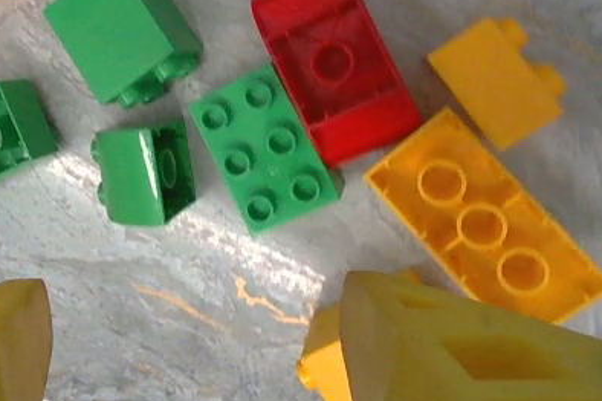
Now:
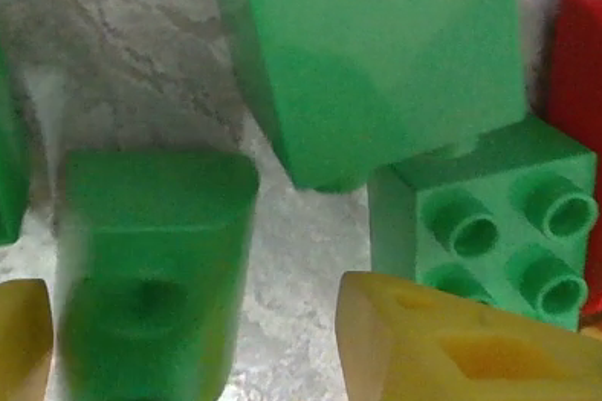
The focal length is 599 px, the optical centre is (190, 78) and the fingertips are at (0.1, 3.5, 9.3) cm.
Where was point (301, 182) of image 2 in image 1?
[103, 101]
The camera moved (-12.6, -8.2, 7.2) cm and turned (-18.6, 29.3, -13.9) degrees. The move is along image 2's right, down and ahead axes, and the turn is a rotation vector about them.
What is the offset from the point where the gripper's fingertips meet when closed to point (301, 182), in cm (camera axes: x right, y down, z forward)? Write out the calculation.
Match in image 1: (103, 101)
Lens distortion: small
With the camera's turn undone = (103, 101) rotated by (18.6, -29.3, 13.9) degrees = (-263, -197)
Parallax in x = -263 - 301 = -564 px
Pixels from centre = -263 - 190 = -453 px
Depth = (focal length * move right - pixels from centre * move ahead) / parallax = (599 * (-12.6) - (-453) * 7.2) / (-564) = (-7547.4 - (-3261.6)) / (-564) = -4285.8 / (-564) = 7.6 cm
Right of the camera = (x - centre x) * depth / focal length = (301 - 190) * 7.6 / 599 = 1.4 cm
Down from the camera = (y - centre y) * depth / focal length = (182 - 78) * 7.6 / 599 = 1.3 cm
From the fingertips = (right, down, depth) - fingertips = (1.4, 1.3, 7.6) - (0.1, 3.5, 9.3) = (1.3, -2.2, -1.7) cm
Between the fingers? no
